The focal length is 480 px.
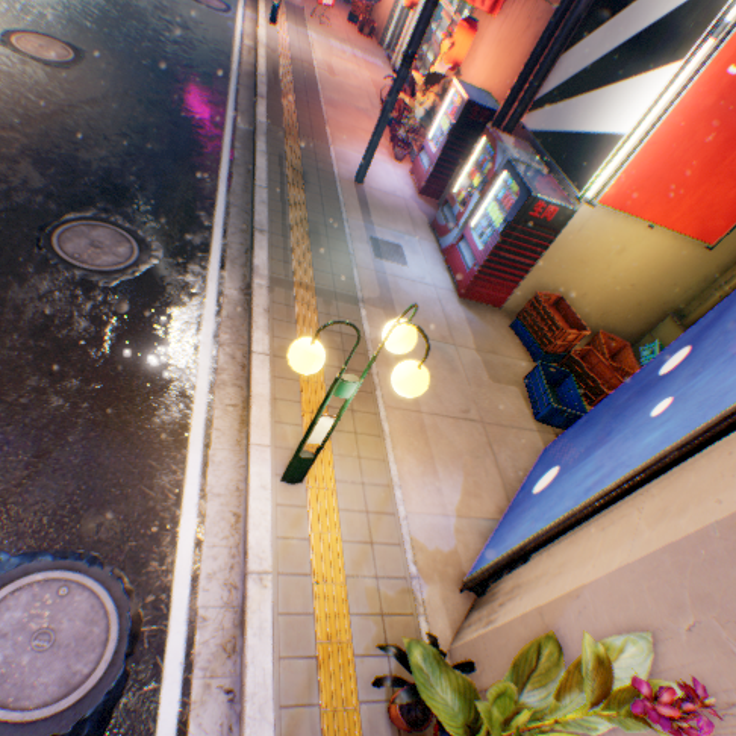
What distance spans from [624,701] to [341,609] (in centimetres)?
248

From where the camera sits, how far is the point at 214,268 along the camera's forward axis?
7103 mm

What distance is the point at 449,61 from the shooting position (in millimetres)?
11562

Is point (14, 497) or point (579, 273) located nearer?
point (14, 497)

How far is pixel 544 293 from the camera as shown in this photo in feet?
28.2

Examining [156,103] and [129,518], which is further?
[156,103]

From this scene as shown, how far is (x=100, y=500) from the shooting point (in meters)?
4.25

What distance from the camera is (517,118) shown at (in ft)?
30.8

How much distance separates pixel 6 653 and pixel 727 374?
545cm

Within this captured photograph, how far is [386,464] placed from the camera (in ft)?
18.6

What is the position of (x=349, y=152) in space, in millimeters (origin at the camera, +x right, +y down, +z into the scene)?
(-476, -4882, 11410)

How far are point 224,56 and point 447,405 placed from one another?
11616mm

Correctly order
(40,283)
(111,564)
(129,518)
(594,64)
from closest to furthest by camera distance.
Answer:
(111,564)
(129,518)
(40,283)
(594,64)

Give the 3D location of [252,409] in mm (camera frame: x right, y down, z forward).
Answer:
(-1326, 487, 5394)

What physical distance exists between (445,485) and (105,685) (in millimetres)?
3912

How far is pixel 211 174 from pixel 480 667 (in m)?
8.56

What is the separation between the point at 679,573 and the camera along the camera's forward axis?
276 centimetres

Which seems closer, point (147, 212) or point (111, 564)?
point (111, 564)

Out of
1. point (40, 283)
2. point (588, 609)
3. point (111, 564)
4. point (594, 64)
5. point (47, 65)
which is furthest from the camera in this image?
point (47, 65)

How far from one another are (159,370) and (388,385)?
2.92 m

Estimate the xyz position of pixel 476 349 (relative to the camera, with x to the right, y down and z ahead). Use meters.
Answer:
(1.73, -0.28, 8.06)

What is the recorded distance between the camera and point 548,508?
173 inches

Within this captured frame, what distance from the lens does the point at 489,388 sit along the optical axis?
7.48m
